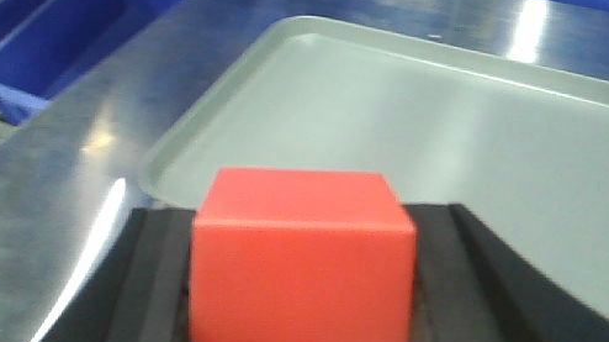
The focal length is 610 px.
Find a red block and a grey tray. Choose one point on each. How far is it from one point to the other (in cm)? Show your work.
Red block: pixel (298, 280), depth ≈ 8.7 cm
Grey tray: pixel (493, 127), depth ≈ 45.4 cm
Gap in the image plane ≈ 14.7 cm
Depth gap = 45.4 − 8.7 = 36.7 cm
Straight-line distance = √(gap in the image plane² + depth gap²) = √(14.7² + 36.7²) = 39.5 cm
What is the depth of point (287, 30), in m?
0.55
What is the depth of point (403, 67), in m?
0.50
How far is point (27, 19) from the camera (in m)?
1.37
